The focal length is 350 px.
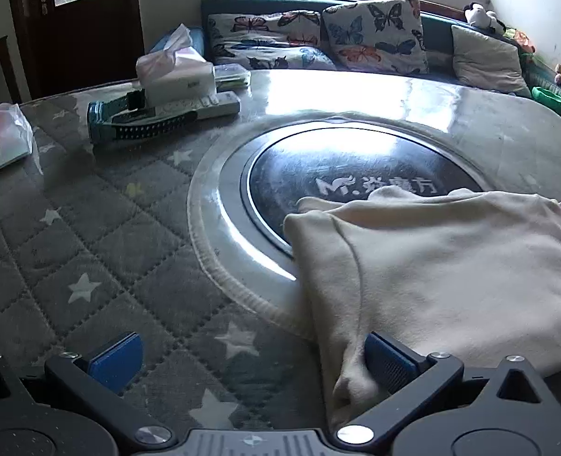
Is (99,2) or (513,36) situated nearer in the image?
(99,2)

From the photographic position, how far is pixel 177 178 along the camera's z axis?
0.944 feet

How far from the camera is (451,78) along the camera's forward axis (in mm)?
1823

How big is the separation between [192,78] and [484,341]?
39.4cm

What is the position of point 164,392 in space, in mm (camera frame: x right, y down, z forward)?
(-56, 80, 149)

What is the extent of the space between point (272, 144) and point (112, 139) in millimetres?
168

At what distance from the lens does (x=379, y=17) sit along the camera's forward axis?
65.56 inches

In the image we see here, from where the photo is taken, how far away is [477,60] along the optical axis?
5.947ft

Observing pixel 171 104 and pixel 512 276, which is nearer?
pixel 512 276

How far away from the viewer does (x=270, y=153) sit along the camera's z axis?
0.33 meters

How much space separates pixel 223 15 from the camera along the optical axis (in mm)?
1607

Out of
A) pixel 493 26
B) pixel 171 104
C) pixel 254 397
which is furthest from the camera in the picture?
pixel 493 26

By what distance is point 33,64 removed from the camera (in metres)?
1.69

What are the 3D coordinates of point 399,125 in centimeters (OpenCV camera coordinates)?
(14.7, -12.7, 39.8)

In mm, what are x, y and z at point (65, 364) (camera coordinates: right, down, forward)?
(-60, 37, 78)

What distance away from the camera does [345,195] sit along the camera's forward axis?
0.28 metres

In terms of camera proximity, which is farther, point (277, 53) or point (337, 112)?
point (277, 53)

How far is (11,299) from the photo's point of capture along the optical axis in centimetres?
18.1

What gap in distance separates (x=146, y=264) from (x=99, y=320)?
0.05 m

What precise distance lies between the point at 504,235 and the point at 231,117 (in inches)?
11.94

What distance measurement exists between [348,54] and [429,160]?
1649mm

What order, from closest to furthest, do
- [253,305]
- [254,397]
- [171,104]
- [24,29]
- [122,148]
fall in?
[254,397] → [253,305] → [122,148] → [171,104] → [24,29]

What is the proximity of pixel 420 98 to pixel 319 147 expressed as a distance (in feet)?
0.85
